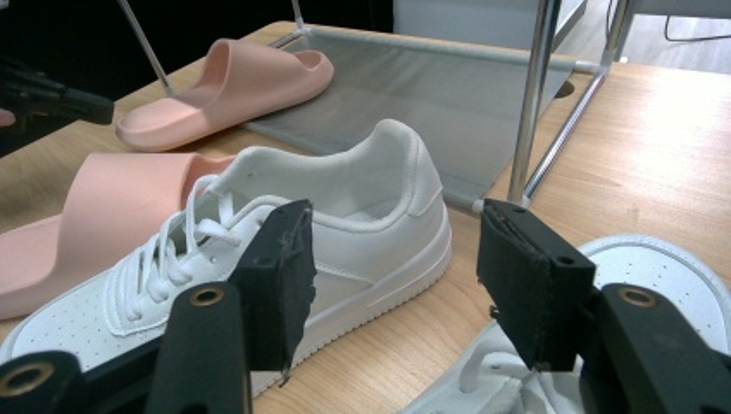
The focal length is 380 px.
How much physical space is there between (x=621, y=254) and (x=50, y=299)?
0.38 m

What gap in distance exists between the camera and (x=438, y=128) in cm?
38.1

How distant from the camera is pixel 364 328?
23.9 cm

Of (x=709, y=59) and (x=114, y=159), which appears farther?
(x=709, y=59)

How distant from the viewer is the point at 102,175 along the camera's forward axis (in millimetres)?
276

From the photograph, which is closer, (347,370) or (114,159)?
(347,370)

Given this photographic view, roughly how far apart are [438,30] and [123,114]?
65.43 inches

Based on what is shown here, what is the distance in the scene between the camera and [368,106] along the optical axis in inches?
17.10

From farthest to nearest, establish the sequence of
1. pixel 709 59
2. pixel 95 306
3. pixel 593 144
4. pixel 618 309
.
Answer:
pixel 709 59, pixel 593 144, pixel 95 306, pixel 618 309

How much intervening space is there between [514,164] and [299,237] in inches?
7.82

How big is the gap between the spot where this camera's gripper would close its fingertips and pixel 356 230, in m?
0.08

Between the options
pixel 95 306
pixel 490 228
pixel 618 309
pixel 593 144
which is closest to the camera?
pixel 618 309

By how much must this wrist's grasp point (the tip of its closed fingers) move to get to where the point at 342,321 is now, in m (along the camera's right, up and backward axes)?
(-0.022, -0.062, -0.111)

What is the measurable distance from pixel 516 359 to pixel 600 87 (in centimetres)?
38.1

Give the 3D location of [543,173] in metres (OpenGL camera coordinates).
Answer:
(0.147, 0.027, -0.307)

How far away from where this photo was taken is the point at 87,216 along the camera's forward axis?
261mm

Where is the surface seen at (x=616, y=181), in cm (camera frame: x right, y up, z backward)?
(20.0, 1.9, -29.7)

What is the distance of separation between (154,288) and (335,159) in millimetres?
127

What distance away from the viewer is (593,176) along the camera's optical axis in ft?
1.00

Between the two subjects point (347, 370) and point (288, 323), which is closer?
point (288, 323)

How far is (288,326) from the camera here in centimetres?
7.4

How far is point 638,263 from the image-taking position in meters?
0.18

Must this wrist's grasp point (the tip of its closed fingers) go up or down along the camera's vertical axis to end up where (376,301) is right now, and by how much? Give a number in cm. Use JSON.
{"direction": "down", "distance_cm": 5.1}

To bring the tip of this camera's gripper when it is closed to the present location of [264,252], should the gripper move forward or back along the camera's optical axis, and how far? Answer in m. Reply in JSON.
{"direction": "back", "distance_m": 0.038}

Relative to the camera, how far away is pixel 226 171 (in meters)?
0.21

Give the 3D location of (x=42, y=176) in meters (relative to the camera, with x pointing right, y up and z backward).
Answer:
(-0.380, 0.035, -0.438)

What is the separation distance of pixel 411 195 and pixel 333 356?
110 mm
